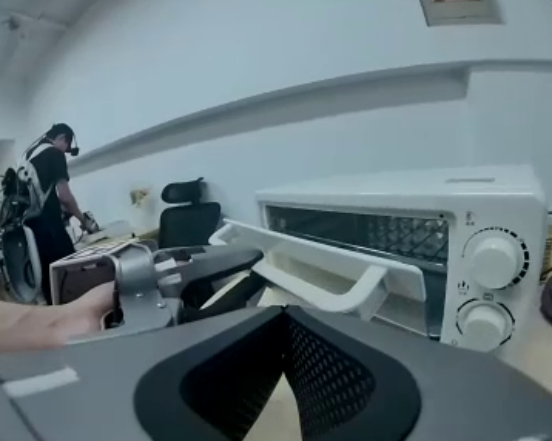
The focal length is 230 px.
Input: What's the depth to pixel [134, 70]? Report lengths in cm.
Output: approximately 134.6 cm
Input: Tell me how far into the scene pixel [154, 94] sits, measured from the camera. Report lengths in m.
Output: approximately 1.327 m
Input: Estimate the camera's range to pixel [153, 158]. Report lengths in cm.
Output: approximately 157.9 cm
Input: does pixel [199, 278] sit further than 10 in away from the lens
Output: no
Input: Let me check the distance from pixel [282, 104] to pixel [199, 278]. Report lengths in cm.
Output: approximately 122.0 cm
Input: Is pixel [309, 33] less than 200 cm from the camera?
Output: yes
